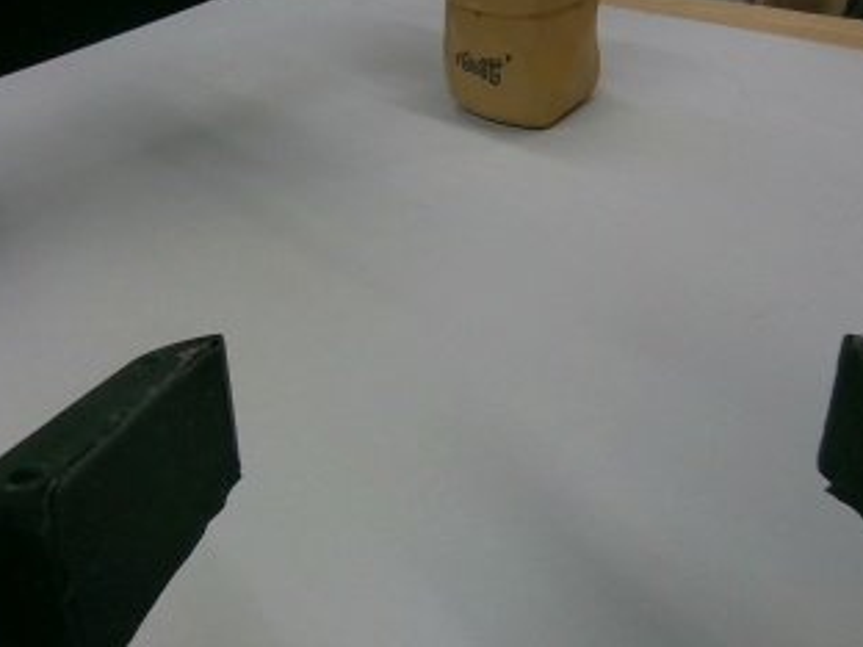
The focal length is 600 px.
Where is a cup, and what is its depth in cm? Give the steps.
Position in the image: (524, 53)
Edge pixels: (443, 56), (598, 56)
Size in the image = 598 - 443 = 155 px
True size ≈ 8.0 cm
Distance = focal length * true size / size in the image = 600 * 8.0 / 155 = 31.0 cm
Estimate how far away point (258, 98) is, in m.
0.40
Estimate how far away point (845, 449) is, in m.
0.09
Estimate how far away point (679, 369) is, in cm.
19.3
